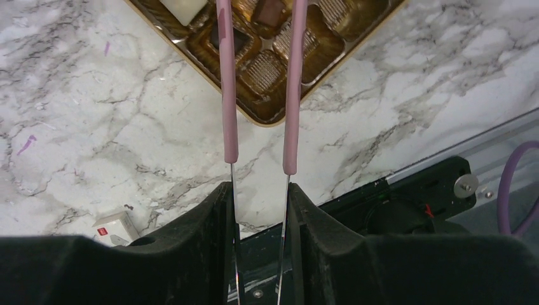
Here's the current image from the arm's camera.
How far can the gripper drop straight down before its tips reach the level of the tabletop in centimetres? 13.0 cm.
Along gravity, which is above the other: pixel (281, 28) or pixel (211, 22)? Pixel (281, 28).
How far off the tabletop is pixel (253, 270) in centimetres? 0.0 cm.
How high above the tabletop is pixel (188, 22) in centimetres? 2.5 cm.
